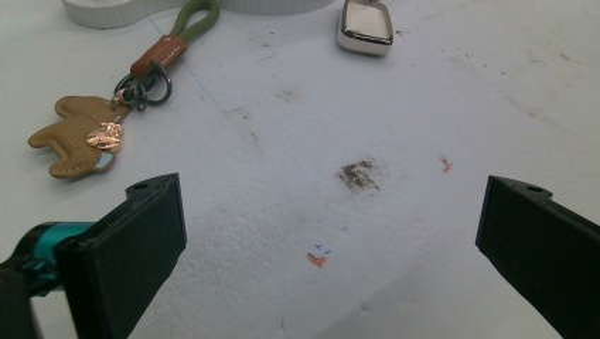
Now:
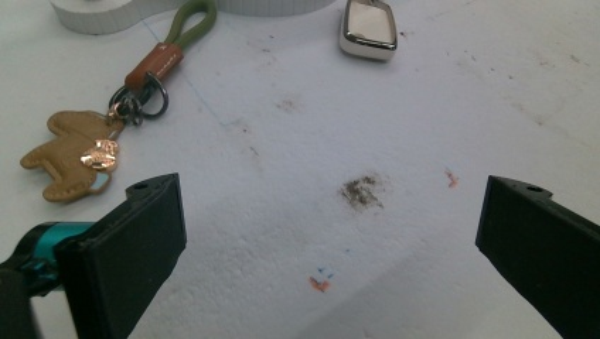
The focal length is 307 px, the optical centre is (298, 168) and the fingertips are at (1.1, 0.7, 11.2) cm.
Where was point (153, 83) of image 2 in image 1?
[158, 71]
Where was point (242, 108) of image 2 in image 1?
[243, 96]
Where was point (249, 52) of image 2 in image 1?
[250, 47]
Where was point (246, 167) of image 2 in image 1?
[247, 150]
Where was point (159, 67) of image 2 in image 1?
[163, 57]
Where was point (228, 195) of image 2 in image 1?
[229, 176]
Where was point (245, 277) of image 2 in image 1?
[244, 252]
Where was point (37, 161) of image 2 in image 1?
[44, 141]
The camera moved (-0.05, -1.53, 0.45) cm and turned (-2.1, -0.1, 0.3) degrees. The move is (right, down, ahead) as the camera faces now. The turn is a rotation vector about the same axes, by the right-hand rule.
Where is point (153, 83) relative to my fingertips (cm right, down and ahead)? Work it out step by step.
In image 1: (158, 71)
Lens distortion: small
With the camera's turn undone = (158, 71) rotated by (2.1, 0.1, -0.3) degrees = (156, 59)
Disparity in y = 59 - 83 = -24 px
Pixels from centre = 59 - 168 = -109 px
Depth = (focal length * move down - pixels from centre * move ahead) / disparity = (307 * (-1.53) - (-109) * 0.45) / (-24) = (-469.71 - (-49.05)) / (-24) = -420.66 / (-24) = 17.5 cm
Right of the camera = (x - centre x) * depth / focal length = (153 - 298) * 17.5 / 307 = -8.3 cm
Down from the camera = (y - centre y) * depth / focal length = (83 - 168) * 17.5 / 307 = -4.8 cm
Offset = (right, down, depth) - fingertips = (-8.3, -4.8, 17.5) - (1.1, 0.7, 11.2) = (-9.4, -5.5, 6.3) cm
If I closed now, would that point be between the fingertips? no
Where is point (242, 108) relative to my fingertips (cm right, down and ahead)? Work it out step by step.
In image 1: (243, 96)
Lens distortion: small
With the camera's turn undone = (243, 96) rotated by (2.1, 0.1, -0.3) degrees = (243, 84)
Disparity in y = 84 - 108 = -24 px
Pixels from centre = 84 - 168 = -84 px
Depth = (focal length * move down - pixels from centre * move ahead) / disparity = (307 * (-1.53) - (-84) * 0.45) / (-24) = (-469.71 - (-37.8)) / (-24) = -431.91 / (-24) = 18.0 cm
Right of the camera = (x - centre x) * depth / focal length = (242 - 298) * 18.0 / 307 = -3.3 cm
Down from the camera = (y - centre y) * depth / focal length = (108 - 168) * 18.0 / 307 = -3.5 cm
Offset = (right, down, depth) - fingertips = (-3.3, -3.5, 18.0) - (1.1, 0.7, 11.2) = (-4.4, -4.2, 6.8) cm
If I closed now, would that point be between the fingertips? no
